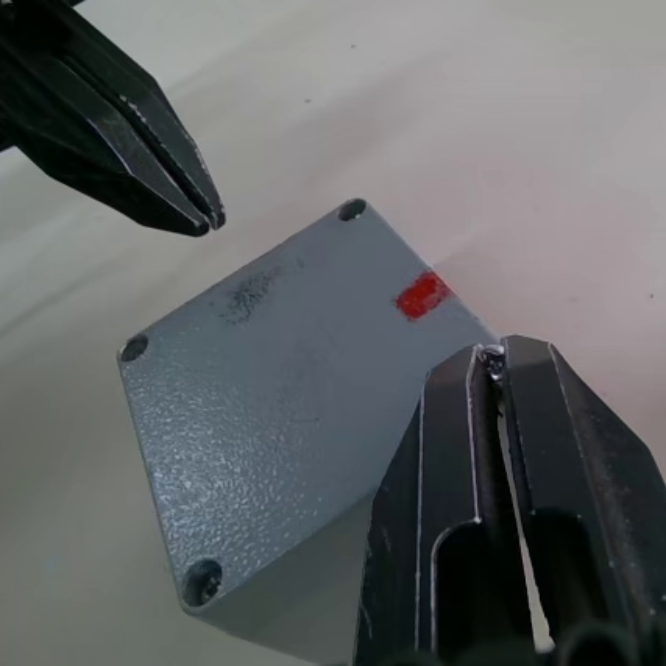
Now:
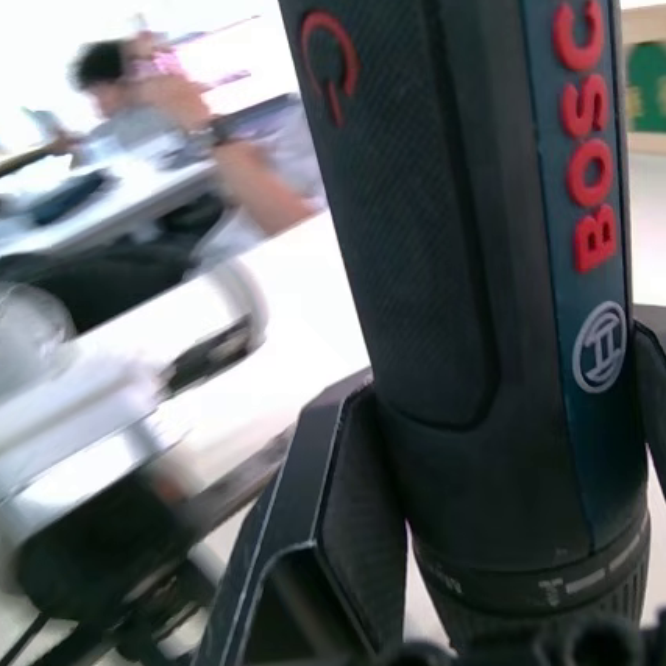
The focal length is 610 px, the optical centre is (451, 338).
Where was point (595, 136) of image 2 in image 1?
moved
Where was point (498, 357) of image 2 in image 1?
moved
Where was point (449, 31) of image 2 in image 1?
moved
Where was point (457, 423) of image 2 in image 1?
moved
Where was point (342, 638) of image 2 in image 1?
on the gripper
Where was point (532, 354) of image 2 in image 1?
moved
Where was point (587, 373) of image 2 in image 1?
moved
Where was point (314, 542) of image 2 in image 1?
on the gripper
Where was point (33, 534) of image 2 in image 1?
out of view
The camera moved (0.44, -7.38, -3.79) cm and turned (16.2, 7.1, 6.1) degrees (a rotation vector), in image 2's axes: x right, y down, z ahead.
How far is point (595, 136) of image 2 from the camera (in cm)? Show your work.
Same point in image 1: it moved, so can't triangulate
Depth by eye: about 6.2 cm
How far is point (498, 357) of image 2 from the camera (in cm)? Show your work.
Same point in image 1: it moved, so can't triangulate
Depth by eye: about 6.5 cm
